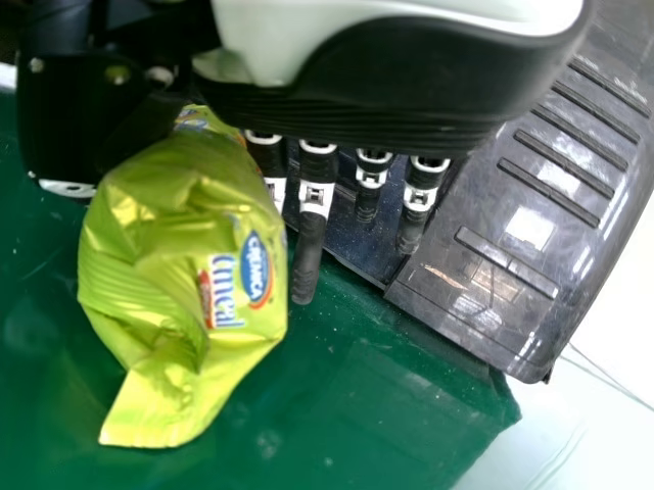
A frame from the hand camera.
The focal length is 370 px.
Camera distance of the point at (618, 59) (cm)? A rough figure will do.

17 cm.

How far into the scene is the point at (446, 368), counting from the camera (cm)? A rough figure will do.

18 cm.

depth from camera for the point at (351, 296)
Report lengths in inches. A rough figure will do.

8 in.

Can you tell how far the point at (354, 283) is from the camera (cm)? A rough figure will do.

23 cm.

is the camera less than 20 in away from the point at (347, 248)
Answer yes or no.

Yes.

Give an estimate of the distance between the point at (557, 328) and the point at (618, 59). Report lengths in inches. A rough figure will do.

6 in.

